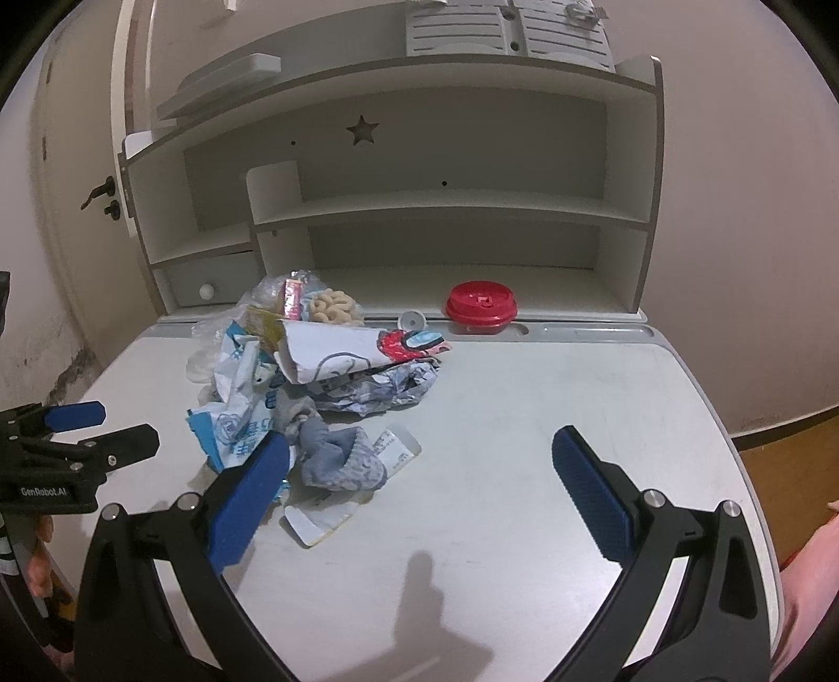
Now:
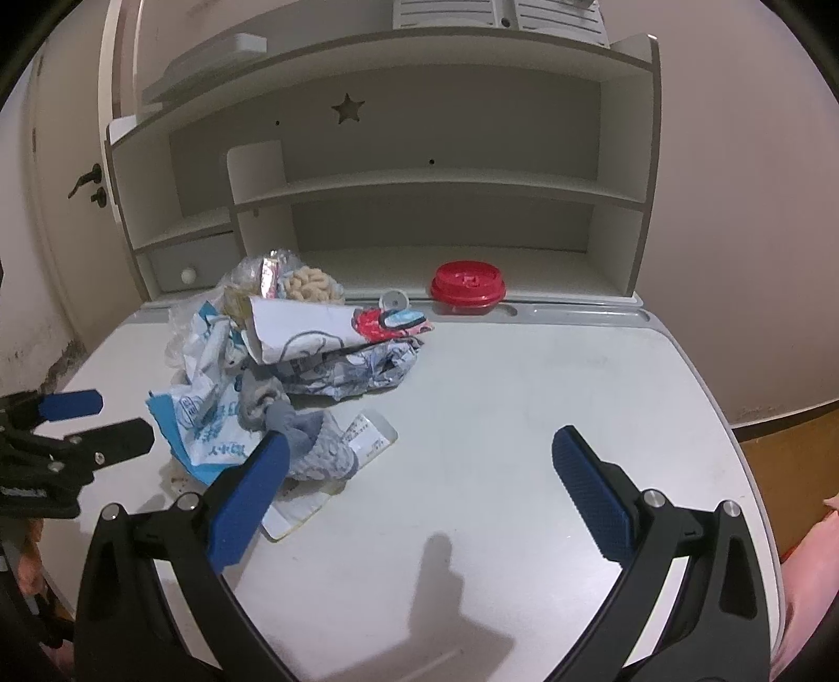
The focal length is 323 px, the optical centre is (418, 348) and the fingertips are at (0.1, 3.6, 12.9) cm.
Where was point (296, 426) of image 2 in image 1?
[331, 441]
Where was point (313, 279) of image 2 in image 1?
[336, 301]
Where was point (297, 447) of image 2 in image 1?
[332, 460]
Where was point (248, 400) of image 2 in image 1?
[284, 417]
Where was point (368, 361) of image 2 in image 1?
[392, 380]
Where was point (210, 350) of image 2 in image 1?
[243, 370]
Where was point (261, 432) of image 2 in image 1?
[294, 446]
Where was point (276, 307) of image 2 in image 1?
[308, 330]
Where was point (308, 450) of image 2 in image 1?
[343, 463]
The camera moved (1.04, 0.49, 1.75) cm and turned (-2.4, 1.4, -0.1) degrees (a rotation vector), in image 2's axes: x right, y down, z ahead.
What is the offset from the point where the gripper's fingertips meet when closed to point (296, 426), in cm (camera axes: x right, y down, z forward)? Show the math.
Same point in image 1: (331, 441)
Lens distortion: too large to triangulate
Depth ≈ 16.2 cm
Right of the camera ≈ -6.6 cm
Down from the camera ≈ 4.2 cm
From the fingertips = (right, down, depth) − fingertips = (-6.6, 4.2, 16.2) − (0.1, 3.6, 12.9) = (-6.7, 0.6, 3.3) cm
Between the fingers? no
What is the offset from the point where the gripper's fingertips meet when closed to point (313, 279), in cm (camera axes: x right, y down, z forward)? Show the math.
Same point in image 1: (336, 301)
Lens distortion: too large to triangulate
Depth ≈ 26.5 cm
Right of the camera ≈ -9.1 cm
Down from the camera ≈ -6.0 cm
From the fingertips = (right, down, depth) − fingertips = (-9.1, -6.0, 26.5) − (0.1, 3.6, 12.9) = (-9.2, -9.6, 13.6) cm
Between the fingers? no
